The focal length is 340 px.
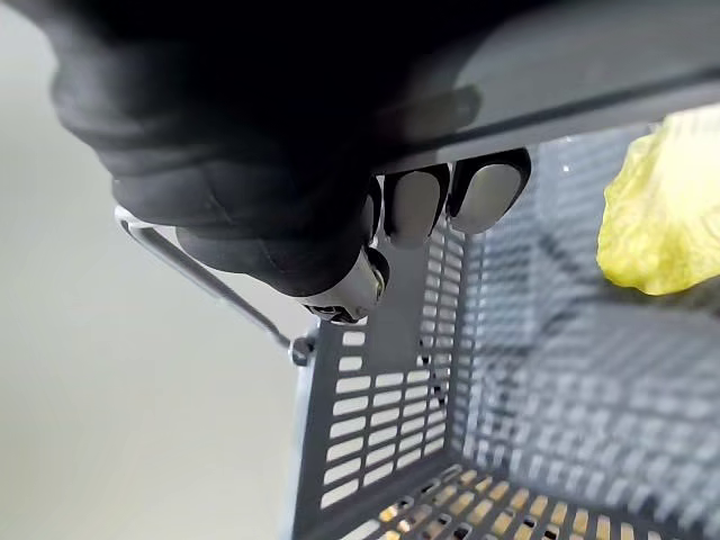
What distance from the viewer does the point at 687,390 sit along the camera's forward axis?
0.200 meters

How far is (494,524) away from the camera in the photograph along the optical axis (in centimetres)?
21.4

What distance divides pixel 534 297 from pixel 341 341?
0.166 meters

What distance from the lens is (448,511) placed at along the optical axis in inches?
8.89

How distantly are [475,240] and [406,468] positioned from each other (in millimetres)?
200

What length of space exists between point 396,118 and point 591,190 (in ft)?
0.839

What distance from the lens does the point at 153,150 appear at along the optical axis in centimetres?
4.9

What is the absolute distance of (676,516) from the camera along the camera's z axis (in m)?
0.192

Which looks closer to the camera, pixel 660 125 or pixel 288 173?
pixel 288 173

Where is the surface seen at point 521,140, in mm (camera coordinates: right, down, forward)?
(32, -27, 64)

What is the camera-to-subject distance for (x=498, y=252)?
296 mm

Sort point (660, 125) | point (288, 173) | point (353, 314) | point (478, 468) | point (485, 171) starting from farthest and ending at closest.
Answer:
1. point (478, 468)
2. point (660, 125)
3. point (353, 314)
4. point (485, 171)
5. point (288, 173)

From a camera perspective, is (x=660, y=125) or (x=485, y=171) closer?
(x=485, y=171)

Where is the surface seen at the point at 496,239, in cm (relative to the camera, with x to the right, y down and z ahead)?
(12.9, -3.7, 29.9)

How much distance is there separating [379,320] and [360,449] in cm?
8.9

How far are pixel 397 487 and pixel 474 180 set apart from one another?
23.4 centimetres

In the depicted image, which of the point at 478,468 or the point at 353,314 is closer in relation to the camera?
the point at 353,314

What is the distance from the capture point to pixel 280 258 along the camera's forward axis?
71 mm

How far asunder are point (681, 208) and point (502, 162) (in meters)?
0.187

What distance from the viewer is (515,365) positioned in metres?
0.275

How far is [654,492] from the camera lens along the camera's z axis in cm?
20.1

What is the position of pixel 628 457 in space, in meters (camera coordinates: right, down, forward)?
(0.179, 0.114, 0.216)

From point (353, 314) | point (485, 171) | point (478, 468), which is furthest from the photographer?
point (478, 468)
